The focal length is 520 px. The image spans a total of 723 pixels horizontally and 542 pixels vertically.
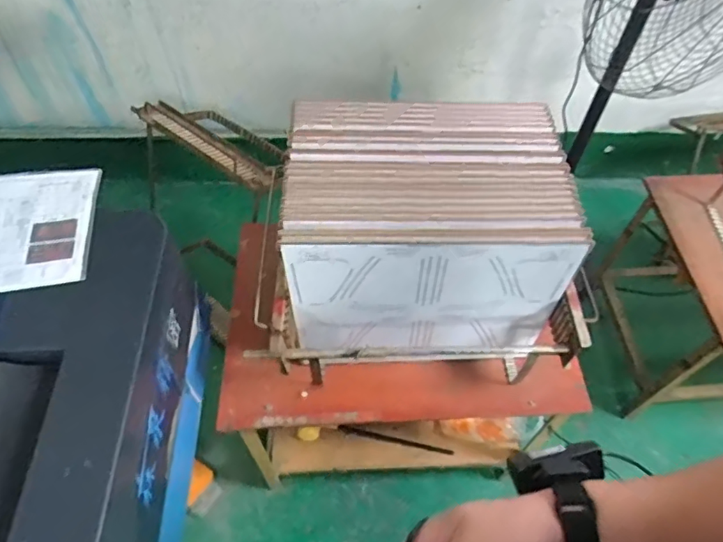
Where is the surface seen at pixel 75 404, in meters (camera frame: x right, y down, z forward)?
(-0.323, 0.152, 0.613)

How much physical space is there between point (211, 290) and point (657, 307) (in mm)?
1469

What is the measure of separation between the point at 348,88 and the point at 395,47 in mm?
187

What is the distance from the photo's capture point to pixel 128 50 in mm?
1488

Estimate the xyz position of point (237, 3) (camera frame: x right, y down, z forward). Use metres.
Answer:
(-0.324, -0.703, 1.394)

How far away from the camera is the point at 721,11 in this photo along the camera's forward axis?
2.662 feet

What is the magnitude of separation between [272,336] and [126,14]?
1.116 m

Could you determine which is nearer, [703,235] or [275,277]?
[275,277]

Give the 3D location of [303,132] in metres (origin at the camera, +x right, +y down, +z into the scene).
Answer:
(-0.087, -0.211, 0.802)

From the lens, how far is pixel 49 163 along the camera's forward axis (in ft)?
5.959

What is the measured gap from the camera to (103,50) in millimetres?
1479

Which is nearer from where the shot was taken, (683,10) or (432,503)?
(683,10)

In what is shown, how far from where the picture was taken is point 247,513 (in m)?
1.300

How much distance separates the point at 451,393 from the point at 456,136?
1.477 feet

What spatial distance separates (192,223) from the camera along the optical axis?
1922 millimetres

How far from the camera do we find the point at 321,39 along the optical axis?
148.3 cm

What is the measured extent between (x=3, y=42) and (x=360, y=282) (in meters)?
1.315

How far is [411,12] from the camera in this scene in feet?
4.714

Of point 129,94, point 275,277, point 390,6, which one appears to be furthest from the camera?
point 129,94

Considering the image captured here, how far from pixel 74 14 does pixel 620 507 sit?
162.7cm

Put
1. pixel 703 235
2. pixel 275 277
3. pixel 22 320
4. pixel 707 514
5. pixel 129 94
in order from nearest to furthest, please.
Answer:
pixel 707 514, pixel 22 320, pixel 275 277, pixel 703 235, pixel 129 94

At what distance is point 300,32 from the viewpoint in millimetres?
1465

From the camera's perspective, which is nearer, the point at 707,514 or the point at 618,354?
the point at 707,514
